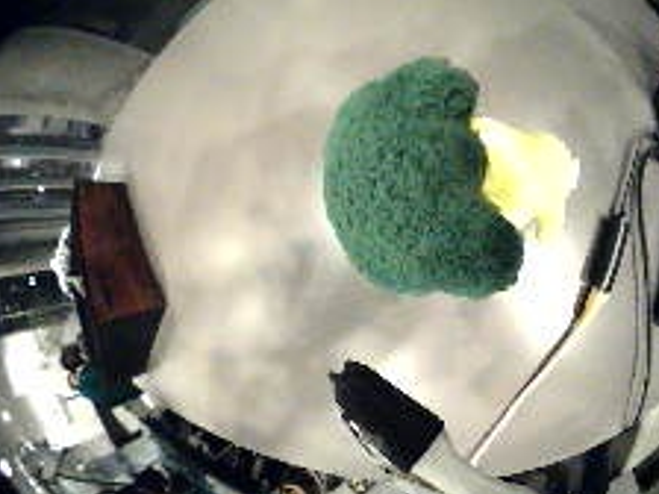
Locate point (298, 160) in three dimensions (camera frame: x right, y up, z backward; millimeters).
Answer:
(-31, 86, -211)

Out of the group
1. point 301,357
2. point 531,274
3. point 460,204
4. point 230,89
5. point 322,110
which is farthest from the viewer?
point 230,89

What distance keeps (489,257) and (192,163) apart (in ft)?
1.208

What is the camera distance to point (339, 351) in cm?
20.3

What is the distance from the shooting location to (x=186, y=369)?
0.340m

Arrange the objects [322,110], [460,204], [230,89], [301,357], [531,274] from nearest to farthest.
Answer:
[460,204], [531,274], [322,110], [301,357], [230,89]

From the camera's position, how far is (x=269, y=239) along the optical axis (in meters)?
0.230

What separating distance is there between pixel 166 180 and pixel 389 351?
0.424 meters

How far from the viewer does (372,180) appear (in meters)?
0.097

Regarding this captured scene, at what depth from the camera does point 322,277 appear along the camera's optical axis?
0.676 feet

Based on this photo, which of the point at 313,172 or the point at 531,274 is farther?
the point at 313,172

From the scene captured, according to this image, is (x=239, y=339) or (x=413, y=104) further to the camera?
(x=239, y=339)

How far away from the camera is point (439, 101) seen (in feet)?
0.275

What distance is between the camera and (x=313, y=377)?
218 millimetres

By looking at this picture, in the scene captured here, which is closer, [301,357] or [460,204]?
[460,204]

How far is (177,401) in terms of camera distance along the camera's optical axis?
38.8 centimetres

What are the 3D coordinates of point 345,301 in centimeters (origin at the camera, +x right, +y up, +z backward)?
(1.4, -5.0, -19.7)

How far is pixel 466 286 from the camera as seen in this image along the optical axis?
8.8 cm

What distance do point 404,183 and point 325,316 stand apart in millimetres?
156

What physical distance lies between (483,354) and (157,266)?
49.9cm

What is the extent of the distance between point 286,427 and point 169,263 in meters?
0.316

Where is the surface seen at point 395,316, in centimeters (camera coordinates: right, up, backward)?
(5.6, -5.9, -17.8)

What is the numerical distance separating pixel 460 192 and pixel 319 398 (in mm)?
244
